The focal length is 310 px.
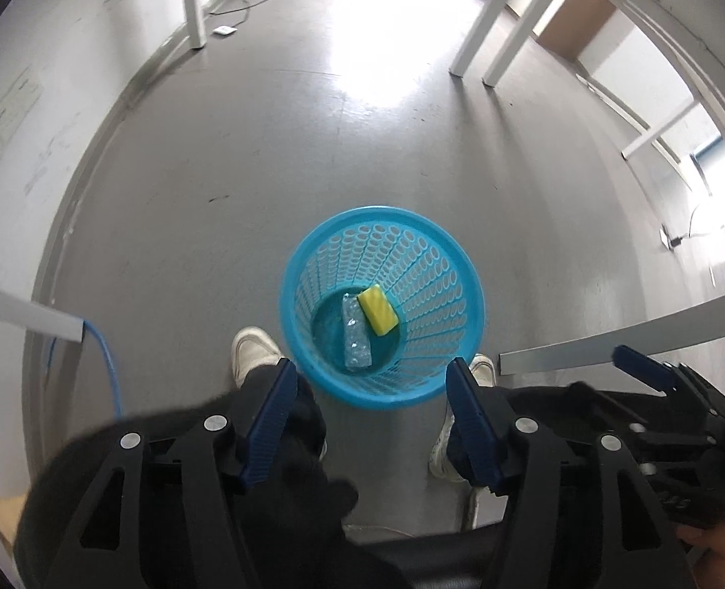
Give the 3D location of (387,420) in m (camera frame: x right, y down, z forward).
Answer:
(0.047, 0.240, 0.554)

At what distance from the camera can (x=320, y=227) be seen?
37.5 centimetres

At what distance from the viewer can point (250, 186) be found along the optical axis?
2.052 ft

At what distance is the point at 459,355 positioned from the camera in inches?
15.22

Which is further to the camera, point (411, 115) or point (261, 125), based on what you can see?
point (411, 115)

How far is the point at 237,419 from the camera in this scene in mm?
77

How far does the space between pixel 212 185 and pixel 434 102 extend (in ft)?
2.317

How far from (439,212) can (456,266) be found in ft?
1.078

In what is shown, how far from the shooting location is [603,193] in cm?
92.2

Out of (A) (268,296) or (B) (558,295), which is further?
(B) (558,295)

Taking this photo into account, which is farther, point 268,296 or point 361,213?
point 268,296

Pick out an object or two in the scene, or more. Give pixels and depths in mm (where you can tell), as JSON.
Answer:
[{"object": "sponge", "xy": [377, 310], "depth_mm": 576}, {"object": "blue basket", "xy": [315, 264]}]

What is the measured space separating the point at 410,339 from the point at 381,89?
29.36 inches

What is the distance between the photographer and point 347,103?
74.9 centimetres

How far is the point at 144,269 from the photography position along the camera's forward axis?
20.91 inches

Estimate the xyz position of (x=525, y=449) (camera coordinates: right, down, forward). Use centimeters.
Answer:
(4.2, 4.0, 6.4)

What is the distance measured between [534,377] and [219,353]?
0.689 metres

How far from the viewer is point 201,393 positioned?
49.7 centimetres
